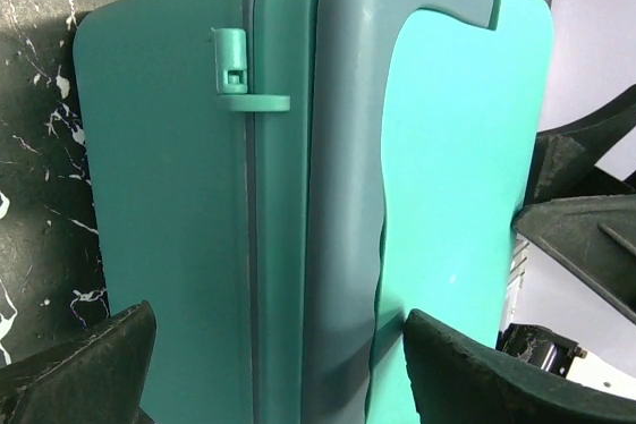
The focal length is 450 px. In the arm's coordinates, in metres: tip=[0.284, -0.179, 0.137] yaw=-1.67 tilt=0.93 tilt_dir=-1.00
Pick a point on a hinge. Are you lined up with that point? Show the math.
Hinge: pixel (229, 40)
Where the gripper would land if lowered straight down: (275, 315)
Offset right in the image ~ -0.024 m
Offset up in the image ~ 0.081 m
Image right, in the arm's axes = (cos(yaw), sin(yaw)) = (cos(-1.67), sin(-1.67)) = (-0.099, -0.995)
Image up, in the arm's axes = (-sin(yaw), cos(yaw)) = (0.995, -0.099)
Move = offset right * image right + offset up * image up = -0.024 * (-0.099, -0.995) + 0.081 * (0.995, -0.099) = (0.083, 0.016) m
New position = tip + move = (0.284, -0.179) + (0.083, 0.016) = (0.367, -0.163) m
Distance to move = sqrt(0.083**2 + 0.016**2) = 0.085 m
Lined up (within 0.02 m)? 0.085 >= 0.02, so no
